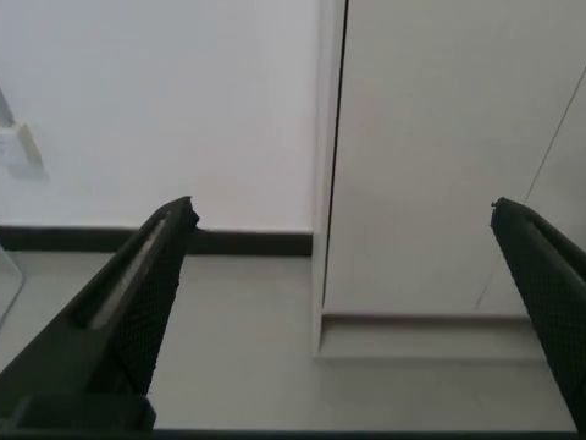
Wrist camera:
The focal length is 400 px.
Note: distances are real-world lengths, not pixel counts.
Input: Please determine how far apart the spot at pixel (508, 369) and the spot at pixel (281, 82) are. Roughly is fine. Answer in a sentence.
Output: The 3D distance between the spot at pixel (508, 369) and the spot at pixel (281, 82) comes to 67cm.
Input: In this picture, how far from the camera is the spot at pixel (508, 369)? Roughly is fine. Answer in a sentence.
Output: The estimated depth of the spot at pixel (508, 369) from the camera is 72cm.
Input: Which of the spot at pixel (281, 82) or the spot at pixel (575, 147) is the shorter distance from the camera? Answer in a sentence.
Output: Comparing the spot at pixel (281, 82) and the spot at pixel (575, 147), the smaller distance from the camera belongs to the spot at pixel (575, 147).
Input: I'd like the distance from the camera to the spot at pixel (219, 350). Roughly is fine. Answer in a sentence.
Output: The spot at pixel (219, 350) lies at roughly 76cm from the camera.
